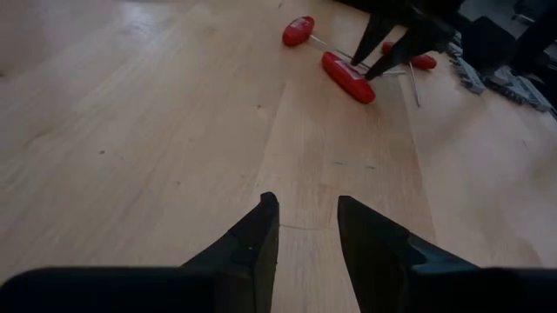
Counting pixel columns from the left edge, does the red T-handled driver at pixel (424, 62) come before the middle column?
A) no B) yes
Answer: A
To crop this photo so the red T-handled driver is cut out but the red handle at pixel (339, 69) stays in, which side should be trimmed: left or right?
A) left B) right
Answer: B
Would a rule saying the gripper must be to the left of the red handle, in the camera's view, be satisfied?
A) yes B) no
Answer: A
